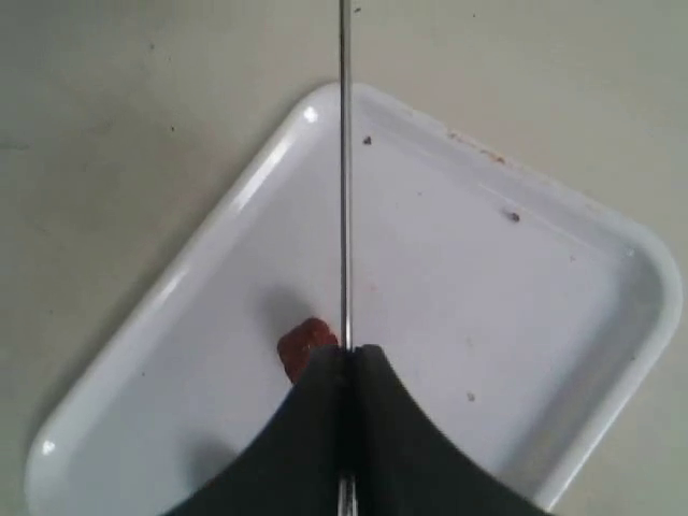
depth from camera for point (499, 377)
20.4 cm.
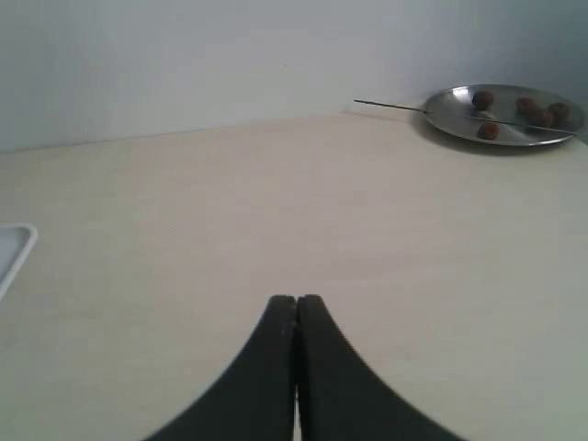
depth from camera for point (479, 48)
64.9 cm.
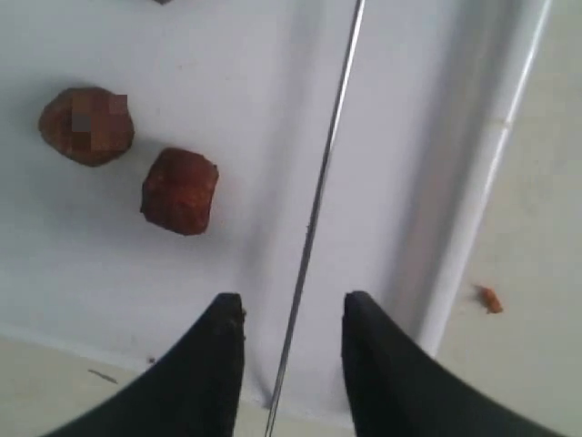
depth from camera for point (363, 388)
9.5 cm.
